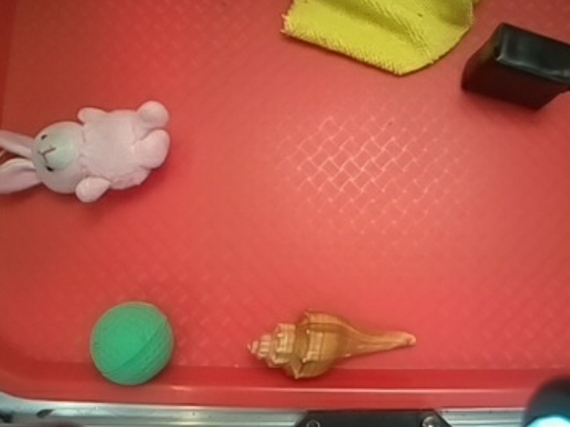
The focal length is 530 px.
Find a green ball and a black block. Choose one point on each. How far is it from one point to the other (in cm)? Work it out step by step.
Green ball: at (132, 339), depth: about 25.2 cm
Black block: at (524, 68), depth: about 26.5 cm
Offset in the image plane: about 23.5 cm
Depth offset = 26.5 - 25.2 = 1.3 cm
Distance = sqrt(offset in the image plane^2 + depth offset^2) = sqrt(23.5^2 + 1.3^2) = 23.5 cm
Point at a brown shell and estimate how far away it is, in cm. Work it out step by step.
Location: (321, 344)
Opposite edges: (323, 314), (338, 363)
Size in the image = sqrt((338 - 323)^2 + (363 - 314)^2) = 51 px
Real size: about 2.5 cm
Depth = focal length * real size / size in the image = 530 * 2.5 / 51 = 26.0 cm
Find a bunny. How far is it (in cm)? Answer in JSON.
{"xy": [79, 151], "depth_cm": 26.0}
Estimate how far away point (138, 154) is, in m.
0.260
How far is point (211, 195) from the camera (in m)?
0.291
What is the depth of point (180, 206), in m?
0.290
